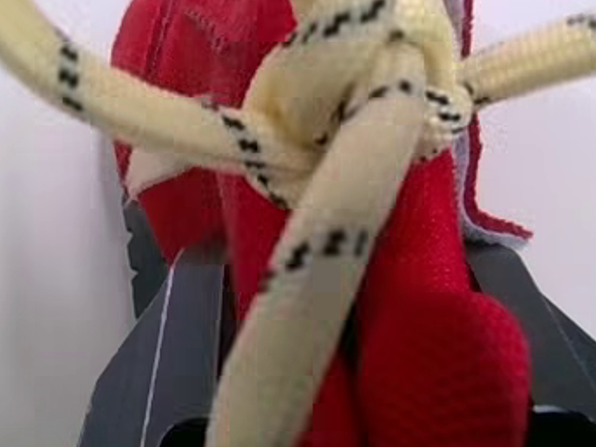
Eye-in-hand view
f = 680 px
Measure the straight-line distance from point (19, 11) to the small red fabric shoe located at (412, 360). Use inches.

1.8 in

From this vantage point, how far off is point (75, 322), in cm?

12.0 cm

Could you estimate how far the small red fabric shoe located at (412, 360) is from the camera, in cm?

5.9 cm

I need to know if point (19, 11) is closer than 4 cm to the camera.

No

